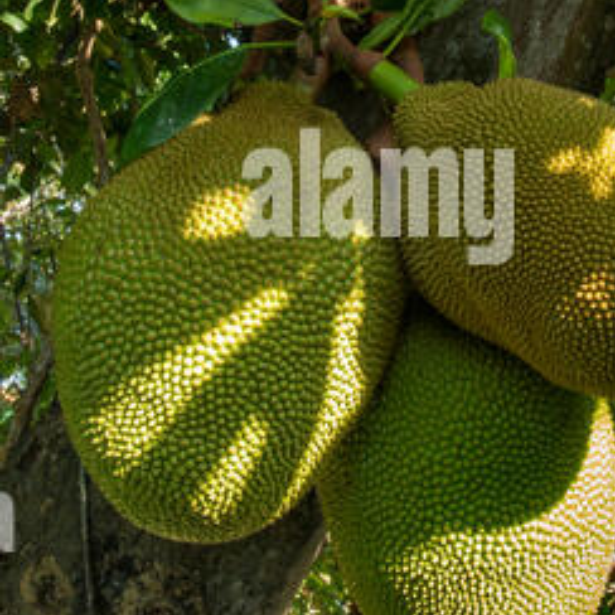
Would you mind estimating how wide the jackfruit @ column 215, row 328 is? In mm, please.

256 mm.

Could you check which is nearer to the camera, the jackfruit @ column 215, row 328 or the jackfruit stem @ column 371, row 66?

The jackfruit.

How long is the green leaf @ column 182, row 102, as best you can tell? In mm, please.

137 mm.

